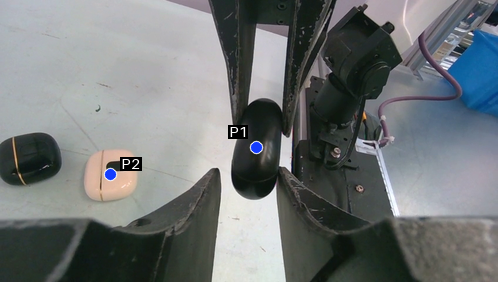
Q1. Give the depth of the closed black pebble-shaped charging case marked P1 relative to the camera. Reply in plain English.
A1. Looks like 0.127 m.

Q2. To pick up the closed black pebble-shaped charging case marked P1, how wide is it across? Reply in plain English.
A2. Looks like 0.024 m.

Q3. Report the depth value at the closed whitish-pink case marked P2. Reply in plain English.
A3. Roughly 0.232 m from the viewpoint.

